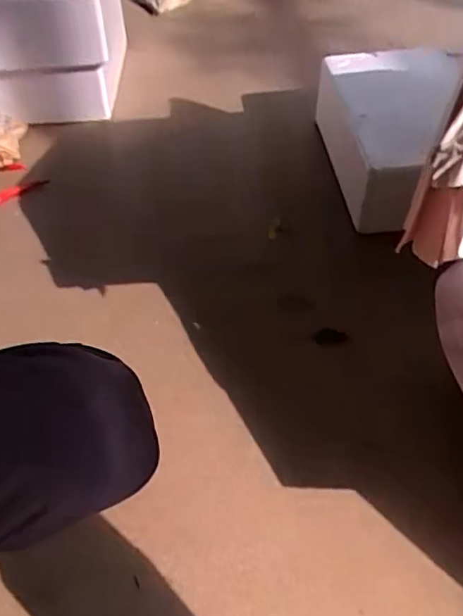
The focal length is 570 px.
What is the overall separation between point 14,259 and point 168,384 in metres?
0.423

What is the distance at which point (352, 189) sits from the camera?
123.3 centimetres

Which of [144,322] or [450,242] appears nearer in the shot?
[450,242]

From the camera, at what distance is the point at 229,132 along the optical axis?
4.544ft

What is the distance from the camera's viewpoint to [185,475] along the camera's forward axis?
73.5 centimetres

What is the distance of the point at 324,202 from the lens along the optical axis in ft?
4.466

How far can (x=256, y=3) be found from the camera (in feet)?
5.777

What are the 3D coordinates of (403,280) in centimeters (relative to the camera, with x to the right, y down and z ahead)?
(26.1, -4.0, 88.7)

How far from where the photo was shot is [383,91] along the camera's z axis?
1.185m

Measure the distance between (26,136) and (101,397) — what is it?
111.3cm

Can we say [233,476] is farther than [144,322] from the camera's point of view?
No

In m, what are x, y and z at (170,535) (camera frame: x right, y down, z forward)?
(-0.074, 0.278, 0.675)

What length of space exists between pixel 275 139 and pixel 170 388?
30.40 inches

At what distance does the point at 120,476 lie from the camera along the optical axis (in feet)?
1.279

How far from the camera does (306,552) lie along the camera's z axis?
2.162 feet

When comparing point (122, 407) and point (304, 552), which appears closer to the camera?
point (122, 407)

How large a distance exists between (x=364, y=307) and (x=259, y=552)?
15.49 inches

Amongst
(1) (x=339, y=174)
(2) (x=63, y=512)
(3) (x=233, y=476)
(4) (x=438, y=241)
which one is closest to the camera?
(2) (x=63, y=512)

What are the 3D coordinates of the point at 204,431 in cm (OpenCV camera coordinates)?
(-3.8, 17.4, 78.2)

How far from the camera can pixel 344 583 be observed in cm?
63.9

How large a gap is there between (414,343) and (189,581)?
455mm

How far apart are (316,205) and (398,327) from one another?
2.013 feet

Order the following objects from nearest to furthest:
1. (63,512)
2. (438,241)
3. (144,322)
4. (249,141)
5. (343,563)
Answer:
(63,512)
(438,241)
(343,563)
(144,322)
(249,141)
